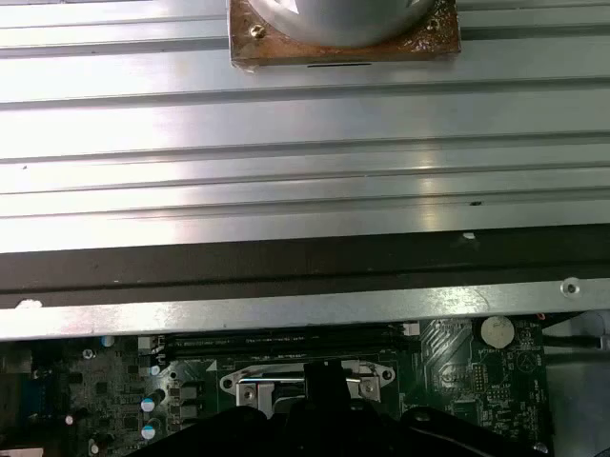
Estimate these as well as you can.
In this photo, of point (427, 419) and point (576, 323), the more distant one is point (576, 323).
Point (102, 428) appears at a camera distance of 21.6 centimeters.
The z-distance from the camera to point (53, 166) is 24.2 centimeters.
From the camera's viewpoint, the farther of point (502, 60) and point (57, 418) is point (502, 60).
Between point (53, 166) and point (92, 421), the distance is 16.0 centimeters.
